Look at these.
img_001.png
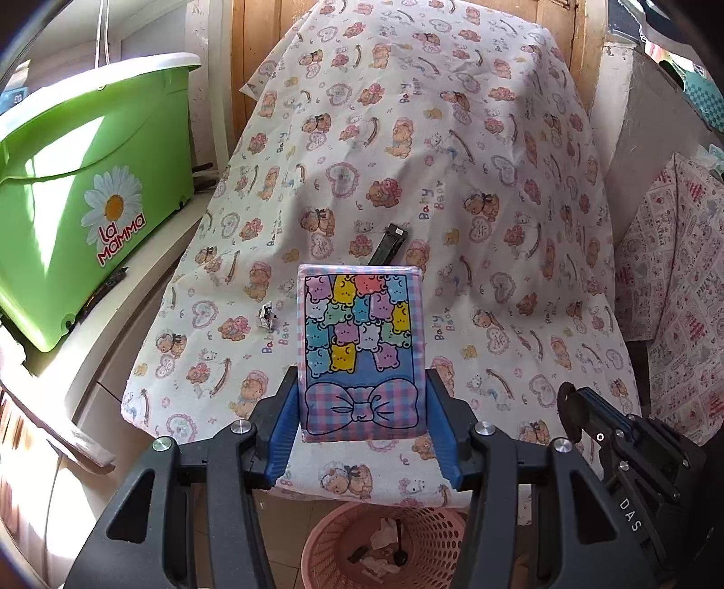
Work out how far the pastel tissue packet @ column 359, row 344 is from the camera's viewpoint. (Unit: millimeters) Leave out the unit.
109
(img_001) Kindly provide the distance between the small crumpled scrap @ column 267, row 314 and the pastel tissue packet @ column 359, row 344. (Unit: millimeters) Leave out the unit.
188
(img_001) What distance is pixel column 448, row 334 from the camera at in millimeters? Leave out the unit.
277
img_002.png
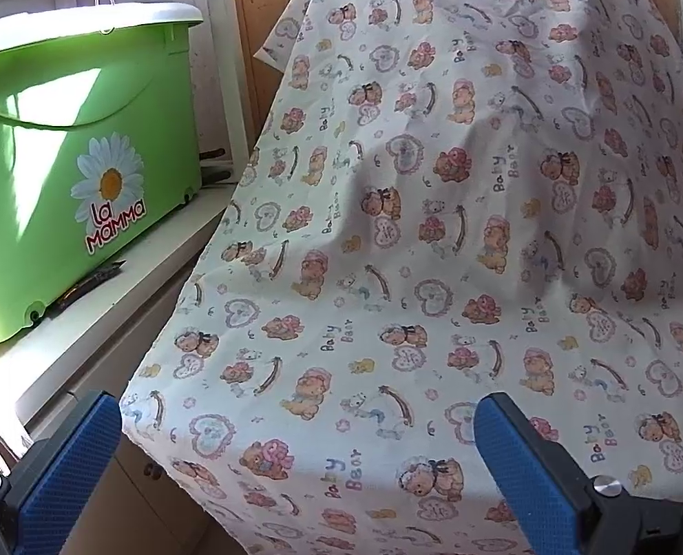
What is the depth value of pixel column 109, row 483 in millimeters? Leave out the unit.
355
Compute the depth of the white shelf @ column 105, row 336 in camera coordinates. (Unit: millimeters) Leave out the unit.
352
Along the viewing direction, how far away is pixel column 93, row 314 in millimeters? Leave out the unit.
349
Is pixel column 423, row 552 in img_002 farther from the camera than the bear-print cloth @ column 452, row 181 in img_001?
Yes
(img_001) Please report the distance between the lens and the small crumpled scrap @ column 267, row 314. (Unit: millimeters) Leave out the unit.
272
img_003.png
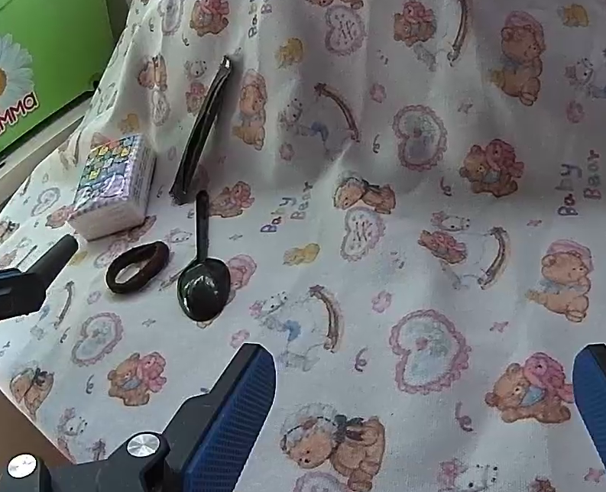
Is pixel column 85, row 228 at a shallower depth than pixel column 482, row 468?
No
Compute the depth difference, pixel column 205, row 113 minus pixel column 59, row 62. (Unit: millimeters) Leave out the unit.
-220
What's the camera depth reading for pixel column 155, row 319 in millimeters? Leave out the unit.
231
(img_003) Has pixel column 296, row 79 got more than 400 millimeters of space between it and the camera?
No
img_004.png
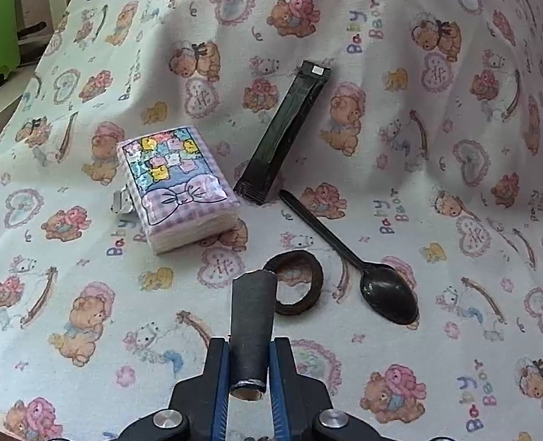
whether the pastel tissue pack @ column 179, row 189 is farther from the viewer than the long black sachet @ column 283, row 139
No
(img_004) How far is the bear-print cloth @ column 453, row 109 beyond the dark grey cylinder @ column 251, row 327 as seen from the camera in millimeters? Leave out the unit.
113
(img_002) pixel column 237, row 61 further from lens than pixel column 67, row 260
Yes
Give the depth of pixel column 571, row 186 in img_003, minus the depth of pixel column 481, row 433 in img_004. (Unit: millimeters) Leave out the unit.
79
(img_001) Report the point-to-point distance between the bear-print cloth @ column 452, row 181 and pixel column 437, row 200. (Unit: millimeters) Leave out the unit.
25
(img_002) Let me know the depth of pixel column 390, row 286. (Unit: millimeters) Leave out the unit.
373
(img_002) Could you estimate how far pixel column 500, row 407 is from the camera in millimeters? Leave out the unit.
99
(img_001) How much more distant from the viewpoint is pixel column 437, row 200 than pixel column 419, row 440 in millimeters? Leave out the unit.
49
